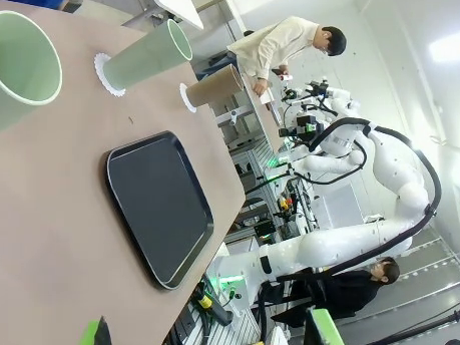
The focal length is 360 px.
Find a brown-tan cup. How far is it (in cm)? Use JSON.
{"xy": [223, 83], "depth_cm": 100.3}
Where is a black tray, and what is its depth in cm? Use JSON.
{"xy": [150, 179], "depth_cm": 67.8}
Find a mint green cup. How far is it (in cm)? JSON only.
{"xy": [8, 73], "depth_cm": 27.0}
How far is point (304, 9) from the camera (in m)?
4.066
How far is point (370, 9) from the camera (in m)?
4.191
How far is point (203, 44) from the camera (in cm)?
401.7
